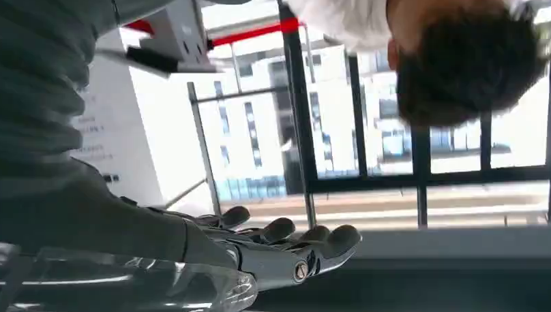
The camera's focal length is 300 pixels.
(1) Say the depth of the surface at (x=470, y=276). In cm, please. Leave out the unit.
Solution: 267.1
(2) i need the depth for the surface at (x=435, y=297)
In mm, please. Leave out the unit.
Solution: 2691
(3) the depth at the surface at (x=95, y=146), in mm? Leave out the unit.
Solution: 2755
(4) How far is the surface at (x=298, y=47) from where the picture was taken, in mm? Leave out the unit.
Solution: 2938
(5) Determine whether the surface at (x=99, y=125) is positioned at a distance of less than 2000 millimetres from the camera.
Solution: no
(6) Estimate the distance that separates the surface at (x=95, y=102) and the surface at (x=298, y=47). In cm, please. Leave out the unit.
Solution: 195.1
